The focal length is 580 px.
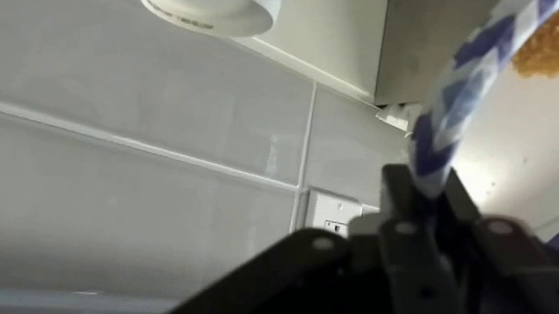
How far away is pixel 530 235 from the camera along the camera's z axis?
0.407 ft

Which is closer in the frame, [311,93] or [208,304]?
[208,304]

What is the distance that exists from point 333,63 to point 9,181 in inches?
11.17

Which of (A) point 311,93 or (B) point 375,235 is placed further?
(A) point 311,93

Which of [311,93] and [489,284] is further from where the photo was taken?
[311,93]

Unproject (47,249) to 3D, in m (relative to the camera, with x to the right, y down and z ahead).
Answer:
(-0.139, 0.056, 0.361)

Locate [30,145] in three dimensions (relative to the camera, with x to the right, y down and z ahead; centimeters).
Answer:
(-14.7, -0.7, 35.2)

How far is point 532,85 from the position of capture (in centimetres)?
16.5

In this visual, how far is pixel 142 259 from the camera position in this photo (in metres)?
0.404

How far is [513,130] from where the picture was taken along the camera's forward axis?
0.171m

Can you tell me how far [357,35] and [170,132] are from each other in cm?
21.6

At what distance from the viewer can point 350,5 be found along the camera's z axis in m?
0.528

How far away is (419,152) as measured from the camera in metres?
0.140

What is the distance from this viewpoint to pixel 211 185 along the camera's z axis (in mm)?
442

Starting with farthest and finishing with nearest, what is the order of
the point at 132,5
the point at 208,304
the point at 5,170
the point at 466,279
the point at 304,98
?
the point at 304,98, the point at 132,5, the point at 5,170, the point at 466,279, the point at 208,304

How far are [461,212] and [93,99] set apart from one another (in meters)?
0.295

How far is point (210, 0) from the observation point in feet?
0.843

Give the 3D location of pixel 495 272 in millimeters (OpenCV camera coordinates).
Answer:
(41, 22, 109)

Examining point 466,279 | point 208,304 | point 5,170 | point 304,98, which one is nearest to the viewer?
point 208,304

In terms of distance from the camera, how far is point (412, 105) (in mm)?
526

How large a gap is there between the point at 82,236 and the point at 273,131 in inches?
6.92

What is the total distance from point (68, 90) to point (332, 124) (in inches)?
9.58

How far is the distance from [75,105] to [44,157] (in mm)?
37
